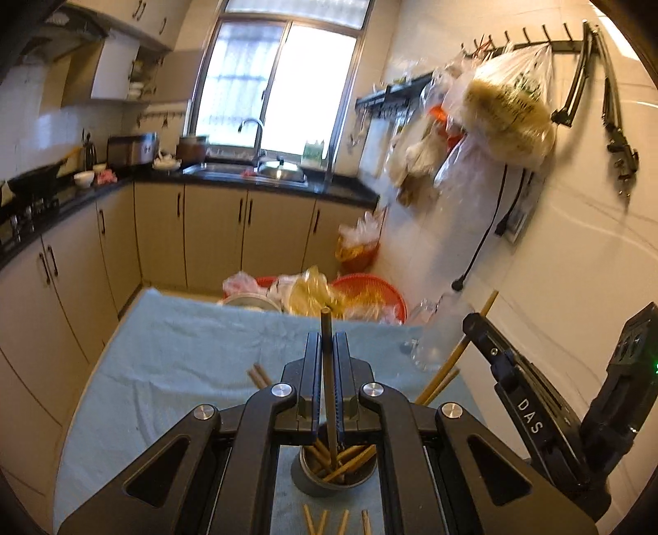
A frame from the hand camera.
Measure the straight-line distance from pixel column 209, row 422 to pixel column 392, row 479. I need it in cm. 5.3 centimeters or so.
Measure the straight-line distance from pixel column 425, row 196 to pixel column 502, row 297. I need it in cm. 53.2 centimeters or so.
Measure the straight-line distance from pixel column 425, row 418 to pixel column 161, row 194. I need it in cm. 154.0 centimeters or so.
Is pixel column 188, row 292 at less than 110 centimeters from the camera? no
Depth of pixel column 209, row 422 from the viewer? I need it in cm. 6.0 centimeters from the camera.
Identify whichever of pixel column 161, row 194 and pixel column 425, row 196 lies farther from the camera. Pixel column 161, row 194 is farther.
